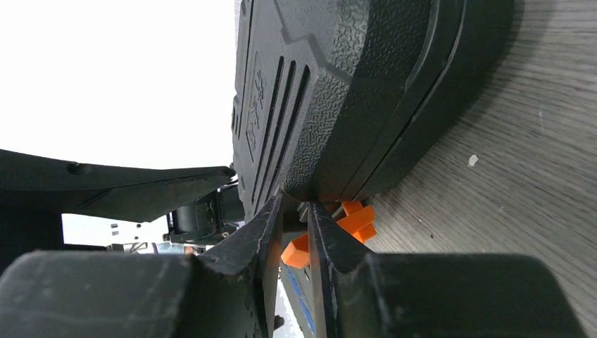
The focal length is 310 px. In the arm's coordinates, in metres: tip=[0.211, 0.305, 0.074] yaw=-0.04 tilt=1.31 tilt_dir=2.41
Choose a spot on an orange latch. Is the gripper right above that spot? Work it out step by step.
Orange latch: at (355, 223)
Going straight down, the gripper lands at: (348, 198)
Offset right in the image ≈ 0.004 m
Offset up in the image ≈ -0.012 m
Image right, in the arm's axes = (cos(yaw), sin(yaw)) = (cos(-0.04), sin(-0.04)) = (0.999, -0.040)
Image up, in the arm's axes = (-sin(yaw), cos(yaw)) = (0.040, 0.999)
Move = offset right × image right + offset up × image up = 0.004 × (0.999, -0.040) + (-0.012) × (0.040, 0.999) = (0.004, -0.012) m
Goal = tip + move = (0.211, 0.305) + (0.004, -0.012) = (0.215, 0.293) m
Distance to move = √(0.004² + (-0.012)²) = 0.013 m
Lined up (within 0.02 m)? 0.013 < 0.02, so yes
